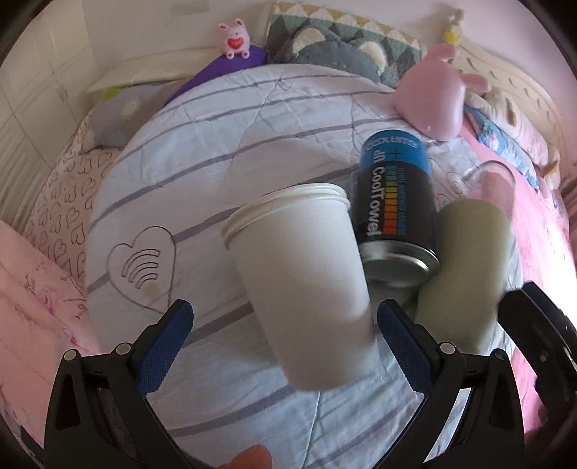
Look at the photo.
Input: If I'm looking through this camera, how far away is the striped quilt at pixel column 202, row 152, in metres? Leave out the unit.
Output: 0.188
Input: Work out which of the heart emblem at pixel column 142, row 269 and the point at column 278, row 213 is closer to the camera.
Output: point at column 278, row 213
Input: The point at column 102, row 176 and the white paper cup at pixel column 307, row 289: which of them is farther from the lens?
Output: point at column 102, row 176
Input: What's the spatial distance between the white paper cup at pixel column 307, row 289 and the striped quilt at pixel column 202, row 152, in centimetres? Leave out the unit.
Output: 16.5
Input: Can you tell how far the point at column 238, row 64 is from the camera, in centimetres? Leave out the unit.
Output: 57.6
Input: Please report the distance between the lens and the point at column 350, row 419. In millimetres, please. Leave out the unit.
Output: 108
